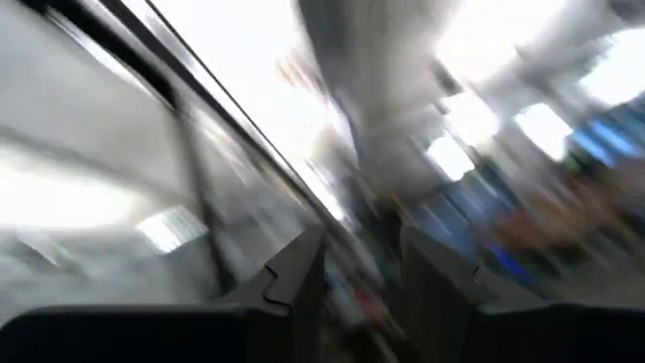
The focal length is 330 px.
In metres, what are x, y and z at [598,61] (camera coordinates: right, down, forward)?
(2.335, -1.042, 2.765)

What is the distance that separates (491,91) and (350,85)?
156.2 centimetres

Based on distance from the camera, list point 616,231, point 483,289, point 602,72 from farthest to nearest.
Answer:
1. point 602,72
2. point 616,231
3. point 483,289

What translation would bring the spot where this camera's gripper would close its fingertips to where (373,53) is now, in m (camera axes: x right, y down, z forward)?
(0.335, -0.934, 2.208)

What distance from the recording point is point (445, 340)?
69 millimetres

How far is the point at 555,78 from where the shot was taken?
9.515 feet

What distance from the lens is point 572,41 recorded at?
2.812 metres

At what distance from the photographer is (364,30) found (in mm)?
2176

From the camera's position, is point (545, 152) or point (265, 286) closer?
point (265, 286)

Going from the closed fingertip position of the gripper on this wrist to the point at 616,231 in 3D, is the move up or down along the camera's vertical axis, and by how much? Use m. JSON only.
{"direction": "down", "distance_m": 0.326}

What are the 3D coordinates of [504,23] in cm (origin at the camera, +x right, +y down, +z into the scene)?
(149.6, -132.6, 269.9)

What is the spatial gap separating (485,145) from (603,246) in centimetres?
118.5

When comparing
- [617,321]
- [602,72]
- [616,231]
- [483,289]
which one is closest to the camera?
[617,321]

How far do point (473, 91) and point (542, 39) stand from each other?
26.80 inches

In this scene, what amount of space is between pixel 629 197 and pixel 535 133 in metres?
0.824

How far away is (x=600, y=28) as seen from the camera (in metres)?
2.715

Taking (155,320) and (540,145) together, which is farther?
(540,145)

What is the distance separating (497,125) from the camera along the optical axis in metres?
3.023

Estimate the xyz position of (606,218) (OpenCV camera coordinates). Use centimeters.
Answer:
(205.7, 25.7, 236.6)

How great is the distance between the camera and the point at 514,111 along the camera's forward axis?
2.984 m

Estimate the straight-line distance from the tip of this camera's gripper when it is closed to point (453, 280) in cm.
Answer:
4.5

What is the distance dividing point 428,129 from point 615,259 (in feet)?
5.820

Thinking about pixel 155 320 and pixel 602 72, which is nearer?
pixel 155 320

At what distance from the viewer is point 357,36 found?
218.7 cm

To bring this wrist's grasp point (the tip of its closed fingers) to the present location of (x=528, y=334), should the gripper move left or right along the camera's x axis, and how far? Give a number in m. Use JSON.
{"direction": "right", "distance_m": 0.017}

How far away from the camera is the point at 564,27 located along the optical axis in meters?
2.789

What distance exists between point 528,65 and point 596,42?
1.635 feet
